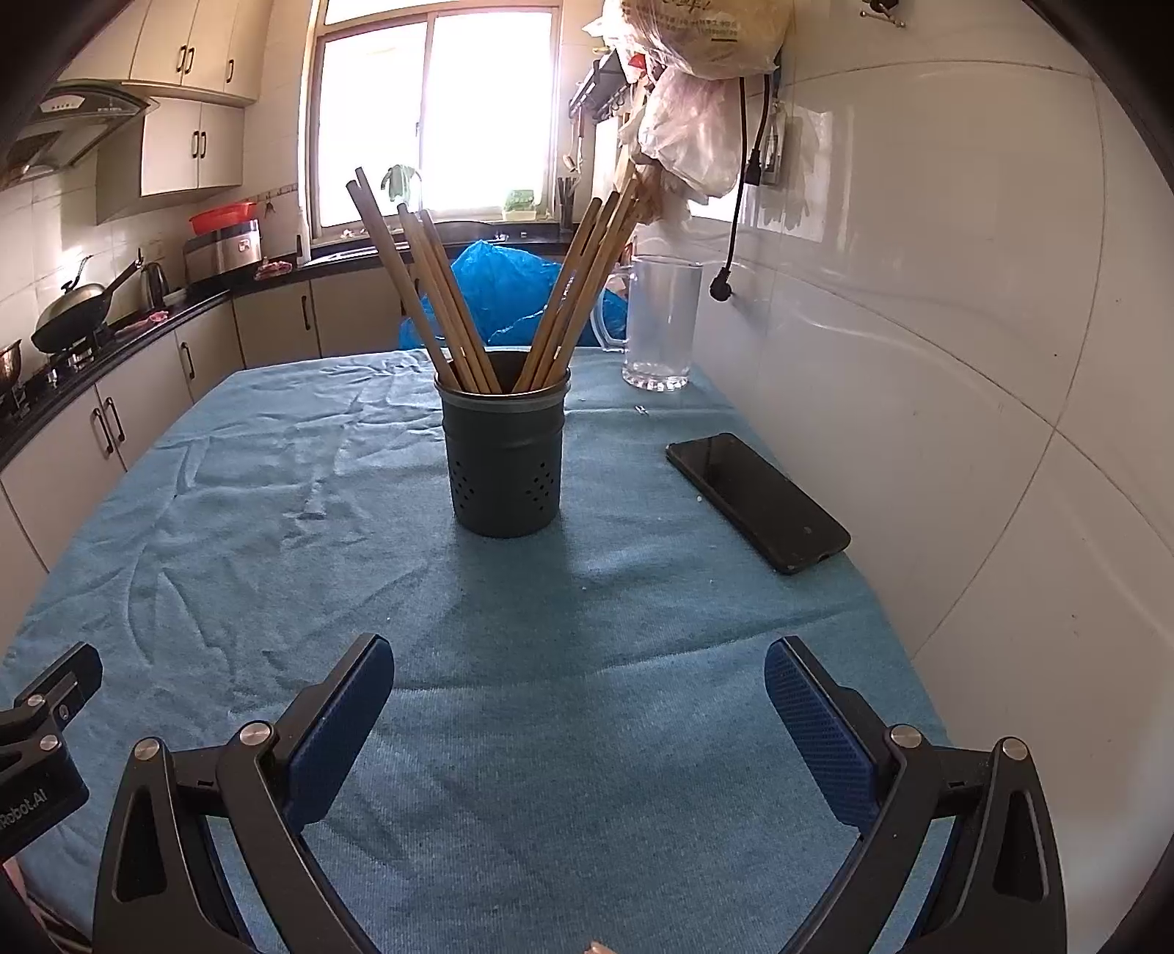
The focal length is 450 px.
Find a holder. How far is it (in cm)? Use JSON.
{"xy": [502, 454], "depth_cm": 25.0}
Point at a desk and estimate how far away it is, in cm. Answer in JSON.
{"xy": [220, 514], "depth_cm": 28.1}
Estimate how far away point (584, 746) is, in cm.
18.0
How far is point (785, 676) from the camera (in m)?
0.097
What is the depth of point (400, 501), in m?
0.310
